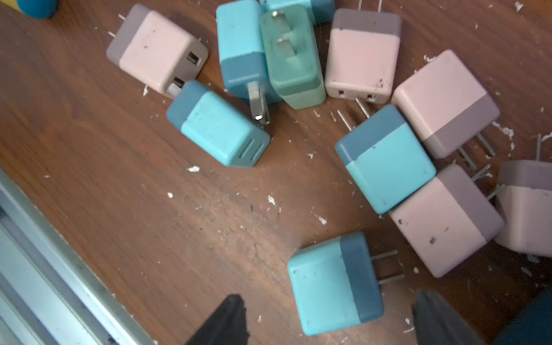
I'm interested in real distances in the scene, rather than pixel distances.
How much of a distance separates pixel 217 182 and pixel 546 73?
23.7 centimetres

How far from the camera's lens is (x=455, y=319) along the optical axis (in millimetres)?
72

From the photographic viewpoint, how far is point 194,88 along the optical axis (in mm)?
172

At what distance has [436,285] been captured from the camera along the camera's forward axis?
16.4 cm

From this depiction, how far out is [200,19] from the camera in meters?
0.226

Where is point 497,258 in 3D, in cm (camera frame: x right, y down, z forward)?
(13.8, 5.0, 15.5)

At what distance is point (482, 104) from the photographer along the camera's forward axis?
142 mm

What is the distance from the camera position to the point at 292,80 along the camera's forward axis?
15.6cm

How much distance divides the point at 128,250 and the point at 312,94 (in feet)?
0.548

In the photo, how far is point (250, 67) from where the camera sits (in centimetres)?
16.8

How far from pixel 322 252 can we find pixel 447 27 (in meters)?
0.169

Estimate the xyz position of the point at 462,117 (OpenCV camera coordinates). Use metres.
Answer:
(0.108, -0.030, 0.144)

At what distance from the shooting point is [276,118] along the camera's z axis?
201mm

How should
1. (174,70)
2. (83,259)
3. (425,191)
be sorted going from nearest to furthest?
(425,191) → (174,70) → (83,259)

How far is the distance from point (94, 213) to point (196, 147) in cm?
8.8

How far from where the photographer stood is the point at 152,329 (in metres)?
0.211

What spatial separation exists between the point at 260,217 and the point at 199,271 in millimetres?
54

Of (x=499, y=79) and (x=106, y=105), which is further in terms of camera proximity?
(x=106, y=105)

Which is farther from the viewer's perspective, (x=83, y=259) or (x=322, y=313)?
(x=83, y=259)

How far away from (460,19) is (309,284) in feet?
0.642

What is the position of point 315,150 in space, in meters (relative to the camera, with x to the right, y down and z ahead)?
(0.029, -0.015, 0.192)

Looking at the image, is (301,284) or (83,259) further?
(83,259)

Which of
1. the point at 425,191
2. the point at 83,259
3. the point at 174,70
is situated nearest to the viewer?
the point at 425,191
